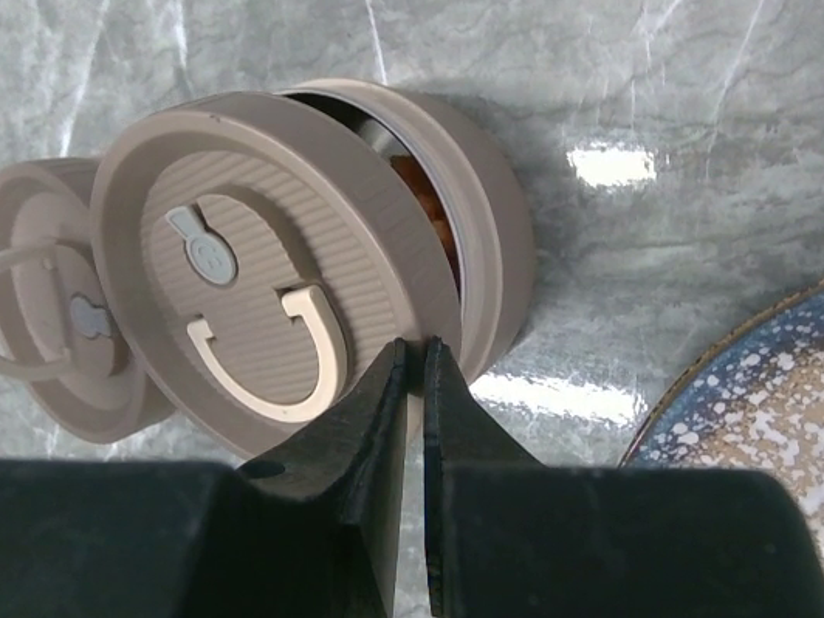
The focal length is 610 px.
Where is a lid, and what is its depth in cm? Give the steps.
Pixel: (36, 276)
Opposite edges: (4, 170), (87, 439)
Apparent size = √((87 - 4)² + (439 - 170)²) = 282 px
True size ≈ 11.4 cm
Distance from the camera = focal length × true size / apparent size = 610 × 11.4 / 282 = 24.7 cm
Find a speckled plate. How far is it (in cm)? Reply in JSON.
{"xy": [807, 397], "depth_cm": 16.9}
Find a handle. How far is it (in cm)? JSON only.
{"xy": [309, 304], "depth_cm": 15.3}
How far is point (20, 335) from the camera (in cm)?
26.9
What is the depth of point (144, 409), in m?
0.231
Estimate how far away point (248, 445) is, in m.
0.193
